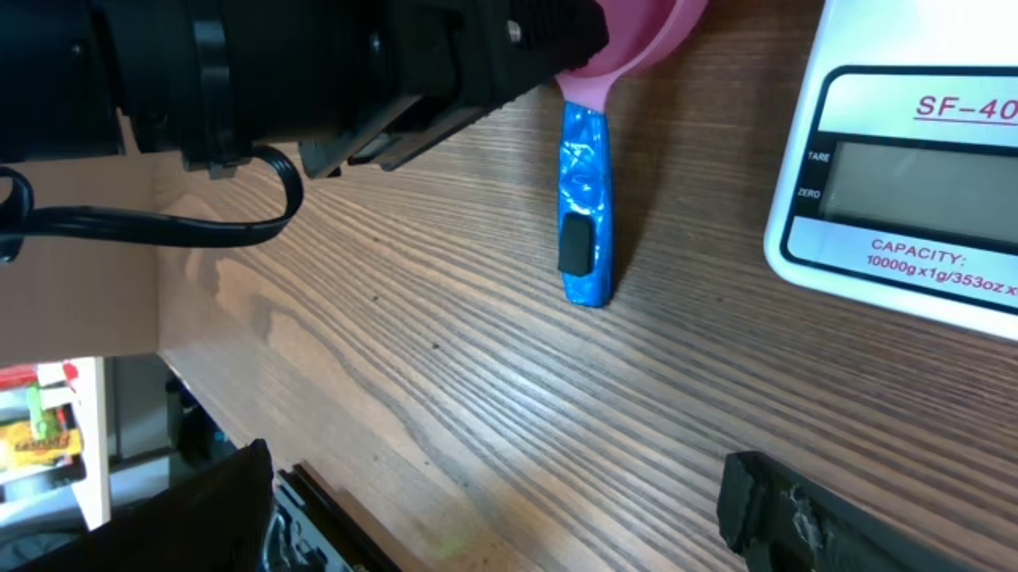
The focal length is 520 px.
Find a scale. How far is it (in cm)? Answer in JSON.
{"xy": [893, 228], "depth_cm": 13.8}
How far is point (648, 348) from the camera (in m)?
0.209
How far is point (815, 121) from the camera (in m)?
0.145
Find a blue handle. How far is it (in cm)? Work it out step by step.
Position in the image: (584, 239)
Edges: (586, 108), (586, 304)
Size in pixels = 304 - 108 = 196 px
Actual size: about 7.7 cm
Depth = focal length * actual size / size in pixels = 520 * 7.7 / 196 = 20.4 cm
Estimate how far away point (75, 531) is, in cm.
194.0
